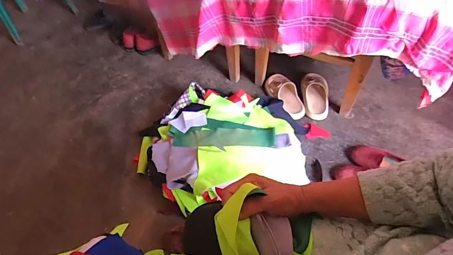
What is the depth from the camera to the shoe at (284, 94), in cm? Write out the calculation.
Edges: (267, 78), (305, 114)
True size parallel to the image plane ≈ 19.9 cm
Size in the image = √((305 - 267)² + (114 - 78)²) = 52 px
Focal length ≈ 300 px
Depth = focal length · true size / size in the image = 300 · 19.9 / 52 = 114.8 cm
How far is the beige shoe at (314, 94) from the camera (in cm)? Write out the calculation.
Edges: (314, 73), (314, 120)
True size parallel to the image plane ≈ 17.8 cm
Size in the image = 120 - 73 = 47 px
Depth = focal length · true size / size in the image = 300 · 17.8 / 47 = 113.6 cm
